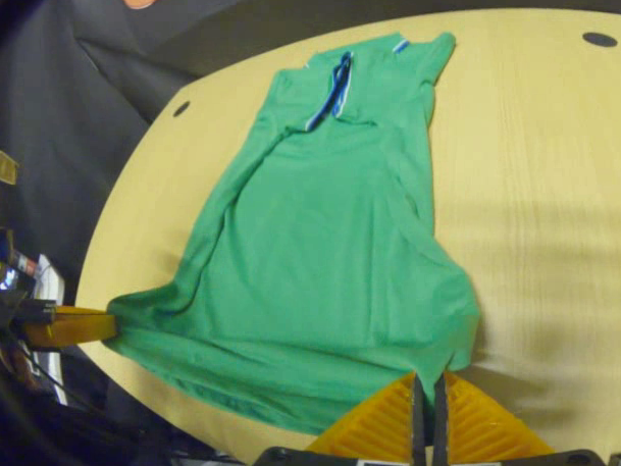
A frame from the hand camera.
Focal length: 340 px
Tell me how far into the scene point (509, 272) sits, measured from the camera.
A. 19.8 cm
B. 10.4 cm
A
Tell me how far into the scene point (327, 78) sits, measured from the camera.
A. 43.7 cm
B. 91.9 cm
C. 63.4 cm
A
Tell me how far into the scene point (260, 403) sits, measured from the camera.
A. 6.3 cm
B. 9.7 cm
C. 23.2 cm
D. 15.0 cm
C
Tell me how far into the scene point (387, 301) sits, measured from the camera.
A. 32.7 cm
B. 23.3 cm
B
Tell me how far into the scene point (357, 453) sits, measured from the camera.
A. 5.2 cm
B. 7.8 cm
B
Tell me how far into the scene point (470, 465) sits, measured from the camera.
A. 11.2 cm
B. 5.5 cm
B
